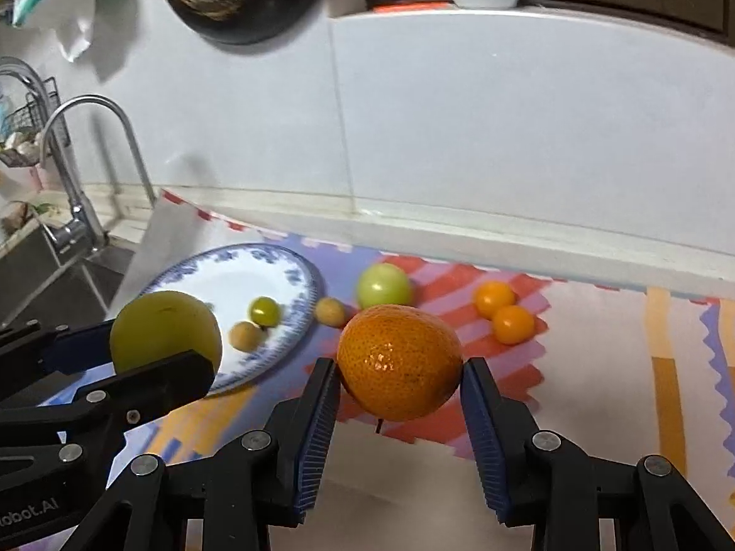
Is the width of the orange @ [401, 362] above 0.06 metres? Return a boolean. -> False
Looking at this photo, what's the depth of the orange @ [401, 362]? Answer in metres. -> From the viewpoint of this photo, the orange @ [401, 362] is 0.111 metres away.
